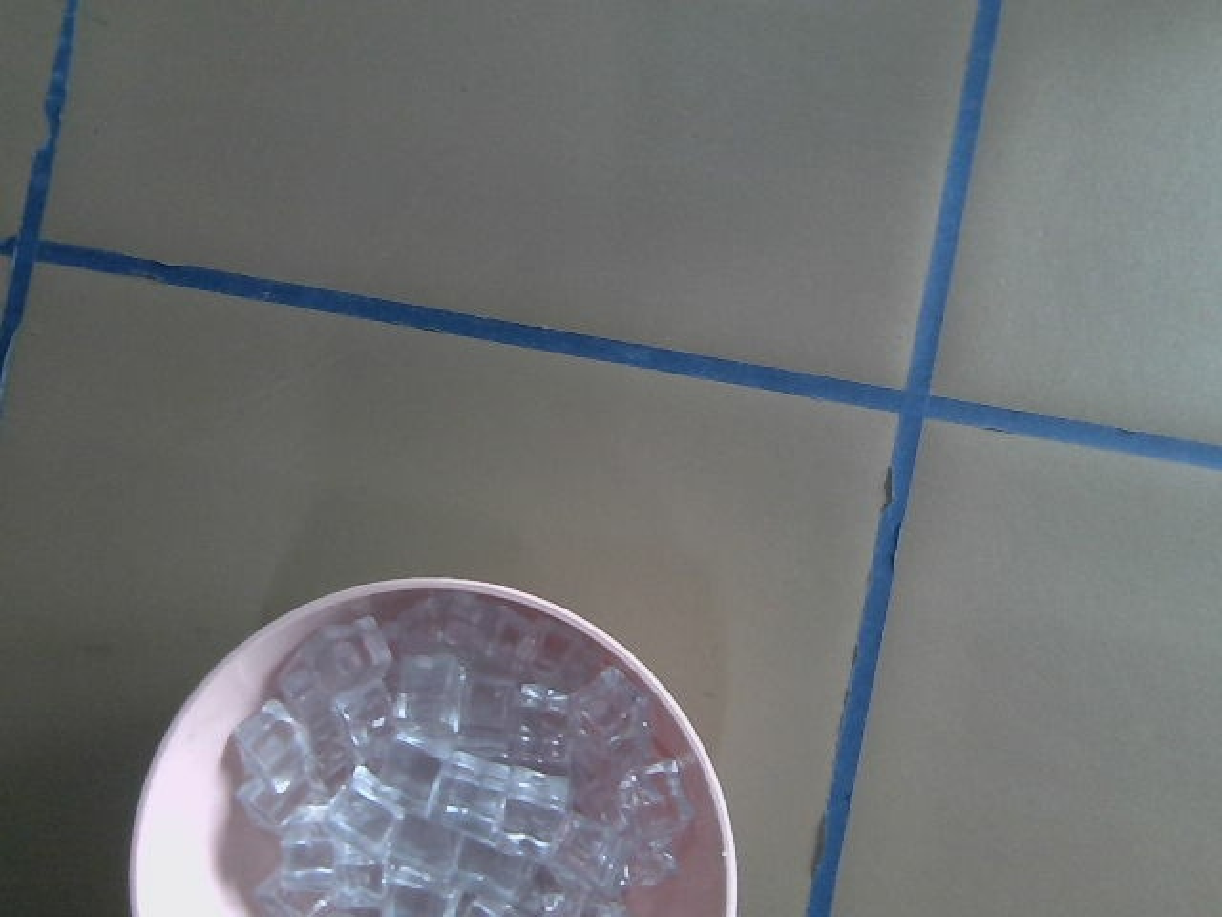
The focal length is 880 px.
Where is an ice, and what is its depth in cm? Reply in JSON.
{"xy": [367, 810], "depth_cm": 32.5}
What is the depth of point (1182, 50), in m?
0.379
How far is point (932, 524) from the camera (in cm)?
38.1
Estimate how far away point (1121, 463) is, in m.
0.378
